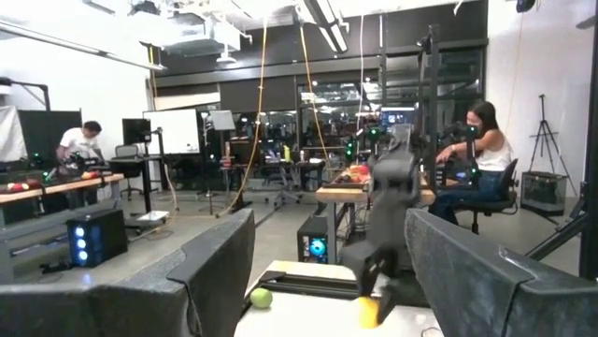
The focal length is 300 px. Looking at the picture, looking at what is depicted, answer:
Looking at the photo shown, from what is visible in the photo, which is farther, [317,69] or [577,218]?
[317,69]

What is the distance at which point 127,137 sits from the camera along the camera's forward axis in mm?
3535

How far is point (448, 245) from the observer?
79 mm

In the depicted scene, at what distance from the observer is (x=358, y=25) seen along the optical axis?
4.665 meters

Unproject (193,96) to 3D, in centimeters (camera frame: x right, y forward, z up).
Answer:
(-189.0, 526.9, 130.0)

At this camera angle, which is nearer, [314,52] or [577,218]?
[577,218]

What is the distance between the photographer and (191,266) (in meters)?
0.063

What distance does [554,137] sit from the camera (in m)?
4.177

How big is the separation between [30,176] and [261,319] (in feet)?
10.289

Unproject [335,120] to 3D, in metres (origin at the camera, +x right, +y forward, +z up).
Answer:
(0.545, 4.881, 0.822)

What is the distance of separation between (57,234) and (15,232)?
441mm

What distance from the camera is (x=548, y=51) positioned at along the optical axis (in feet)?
13.445

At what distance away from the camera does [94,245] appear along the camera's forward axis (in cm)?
287.6

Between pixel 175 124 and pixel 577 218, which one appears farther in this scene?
pixel 175 124

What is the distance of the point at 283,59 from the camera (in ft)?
16.137

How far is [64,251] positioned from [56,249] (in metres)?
0.074

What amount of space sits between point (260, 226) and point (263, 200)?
1.277 meters

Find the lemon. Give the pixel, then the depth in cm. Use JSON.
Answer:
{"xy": [368, 314], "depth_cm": 56.9}
